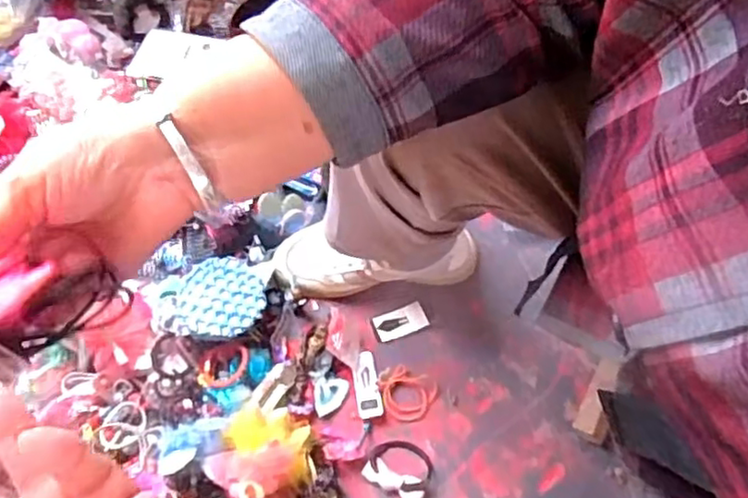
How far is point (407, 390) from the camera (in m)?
0.72
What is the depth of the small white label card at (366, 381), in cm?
73.9
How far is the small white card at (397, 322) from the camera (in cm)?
77.2
